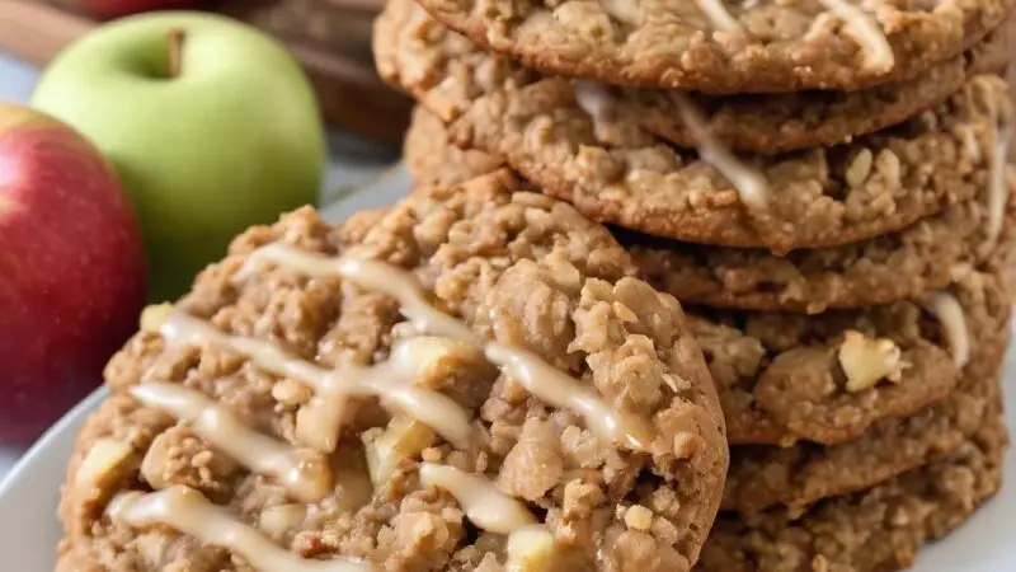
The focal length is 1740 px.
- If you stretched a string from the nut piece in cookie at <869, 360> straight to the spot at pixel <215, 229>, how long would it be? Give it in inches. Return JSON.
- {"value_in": 6.4}
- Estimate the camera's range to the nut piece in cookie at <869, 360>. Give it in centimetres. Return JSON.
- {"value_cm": 28.7}
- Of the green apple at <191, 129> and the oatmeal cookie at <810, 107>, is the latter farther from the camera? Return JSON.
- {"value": false}
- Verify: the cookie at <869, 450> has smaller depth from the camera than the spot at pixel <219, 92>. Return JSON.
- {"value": true}
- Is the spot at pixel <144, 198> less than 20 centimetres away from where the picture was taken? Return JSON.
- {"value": false}
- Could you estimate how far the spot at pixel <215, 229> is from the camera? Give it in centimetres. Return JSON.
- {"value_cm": 38.8}
